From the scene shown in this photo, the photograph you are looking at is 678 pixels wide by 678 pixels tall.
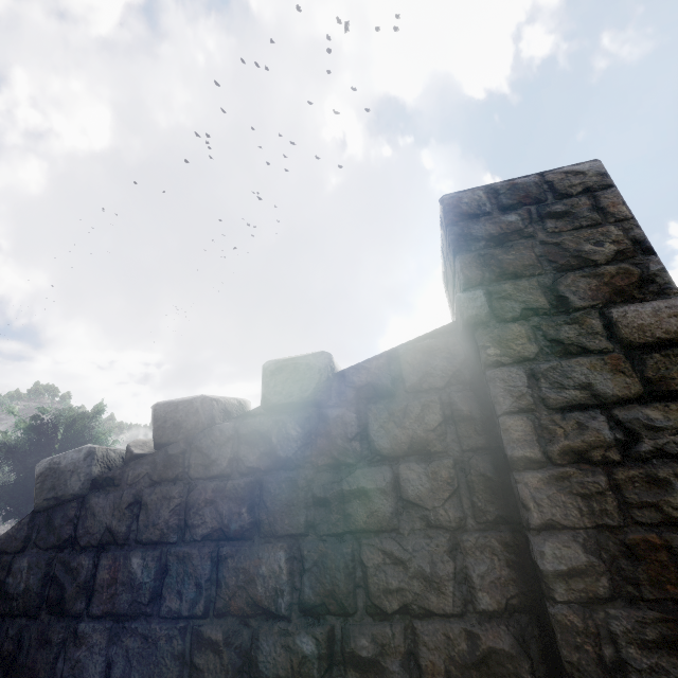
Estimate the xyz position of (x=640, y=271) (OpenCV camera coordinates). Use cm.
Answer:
(209, -47, 235)

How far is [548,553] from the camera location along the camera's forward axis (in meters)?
1.87

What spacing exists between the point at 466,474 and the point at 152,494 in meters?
2.65

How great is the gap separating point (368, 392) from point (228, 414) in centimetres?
153

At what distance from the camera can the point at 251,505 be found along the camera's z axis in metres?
2.70

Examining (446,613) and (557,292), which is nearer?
(446,613)

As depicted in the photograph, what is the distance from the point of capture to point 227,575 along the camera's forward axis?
2.54 metres

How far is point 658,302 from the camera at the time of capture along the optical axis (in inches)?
86.9

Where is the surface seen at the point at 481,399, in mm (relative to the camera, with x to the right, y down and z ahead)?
(1070, 457, 2545)

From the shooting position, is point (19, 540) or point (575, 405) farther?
point (19, 540)

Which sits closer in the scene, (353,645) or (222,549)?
(353,645)

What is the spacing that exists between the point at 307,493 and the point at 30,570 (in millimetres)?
2677

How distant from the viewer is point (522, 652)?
1.94 meters

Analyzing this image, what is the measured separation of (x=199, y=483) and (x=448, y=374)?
228cm

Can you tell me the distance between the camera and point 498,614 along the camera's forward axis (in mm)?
2035

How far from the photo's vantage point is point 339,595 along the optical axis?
7.54 feet

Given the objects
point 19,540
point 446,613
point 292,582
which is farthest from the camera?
point 19,540

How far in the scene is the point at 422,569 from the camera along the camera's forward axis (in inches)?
87.7

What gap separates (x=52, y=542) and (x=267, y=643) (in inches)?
88.6

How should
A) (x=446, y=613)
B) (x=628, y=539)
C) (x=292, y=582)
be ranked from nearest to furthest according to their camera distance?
1. (x=628, y=539)
2. (x=446, y=613)
3. (x=292, y=582)

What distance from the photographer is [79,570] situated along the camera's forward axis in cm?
289

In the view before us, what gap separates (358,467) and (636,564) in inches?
64.3

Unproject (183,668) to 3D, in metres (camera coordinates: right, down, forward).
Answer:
(-1.09, 2.32, 2.38)
